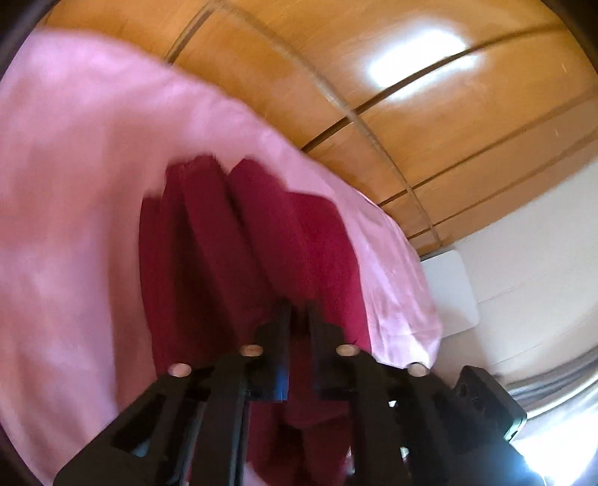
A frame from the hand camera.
Seen from the camera, the garment at [232, 243] lies at a depth of 13.4cm.
Seen from the camera, the spot at [478, 255] lies at a depth of 105.6cm.
Seen from the camera, the white panel at [452, 292] lies at a depth of 111.9cm.
